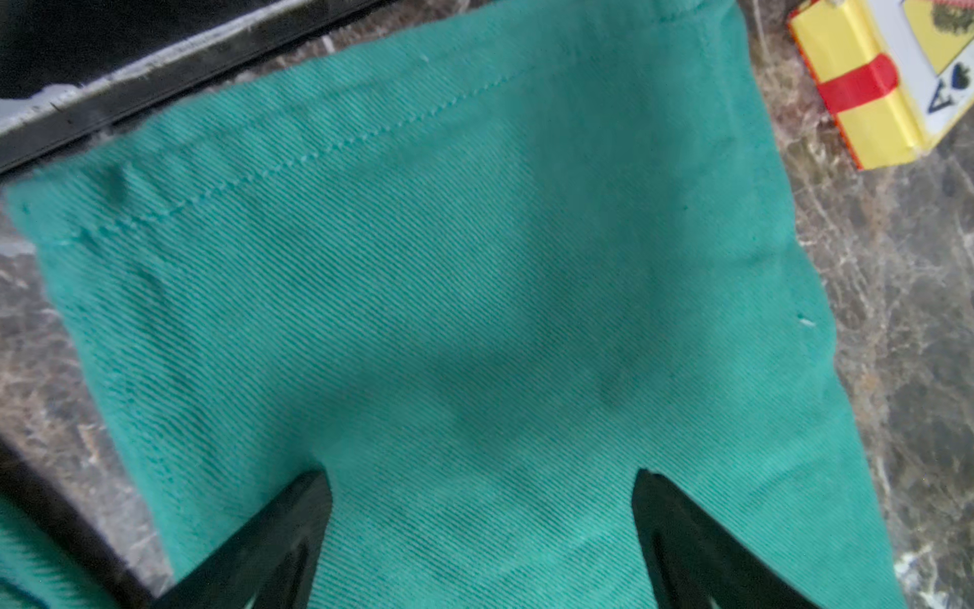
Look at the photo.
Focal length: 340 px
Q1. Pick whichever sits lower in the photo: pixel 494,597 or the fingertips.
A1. pixel 494,597

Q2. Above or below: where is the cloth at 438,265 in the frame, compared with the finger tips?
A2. above

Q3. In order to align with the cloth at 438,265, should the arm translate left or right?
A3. left

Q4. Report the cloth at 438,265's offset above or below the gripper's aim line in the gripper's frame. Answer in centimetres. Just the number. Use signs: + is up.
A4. 5.0

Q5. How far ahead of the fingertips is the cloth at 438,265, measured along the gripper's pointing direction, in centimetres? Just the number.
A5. 3.4

